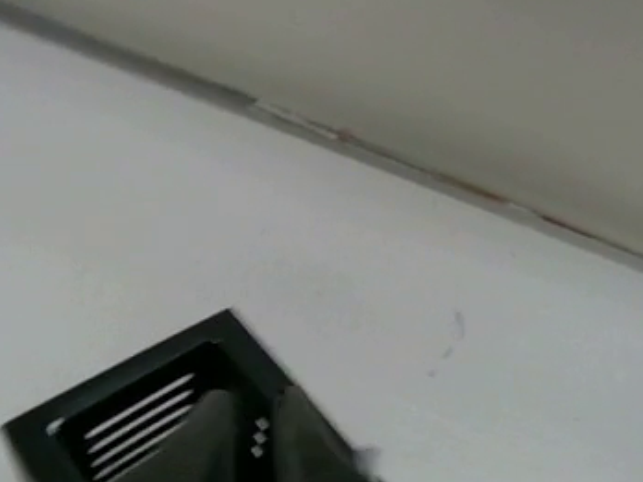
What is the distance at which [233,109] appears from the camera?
0.62m

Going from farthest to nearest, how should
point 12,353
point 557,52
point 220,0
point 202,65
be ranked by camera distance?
point 202,65 > point 220,0 > point 557,52 > point 12,353

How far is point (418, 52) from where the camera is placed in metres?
0.56

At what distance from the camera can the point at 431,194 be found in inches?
22.59

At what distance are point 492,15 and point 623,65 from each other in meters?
0.09

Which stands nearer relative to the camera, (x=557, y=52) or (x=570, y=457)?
(x=570, y=457)

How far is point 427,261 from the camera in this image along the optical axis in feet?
1.72

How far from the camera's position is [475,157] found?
0.59 metres

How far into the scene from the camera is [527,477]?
1.355 ft

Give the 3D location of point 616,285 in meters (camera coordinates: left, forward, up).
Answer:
(-0.211, 0.533, -0.033)

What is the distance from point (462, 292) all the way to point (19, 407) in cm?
29.5

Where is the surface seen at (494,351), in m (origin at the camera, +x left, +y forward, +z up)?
(-0.111, 0.474, -0.072)

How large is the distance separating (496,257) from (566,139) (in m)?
0.10

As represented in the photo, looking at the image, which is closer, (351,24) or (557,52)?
(557,52)

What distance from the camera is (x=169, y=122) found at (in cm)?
59.2

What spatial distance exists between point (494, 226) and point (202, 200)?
0.22 metres

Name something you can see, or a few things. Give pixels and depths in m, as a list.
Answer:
- box (255, 416): 0.285 m

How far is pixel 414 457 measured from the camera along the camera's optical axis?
41.1cm
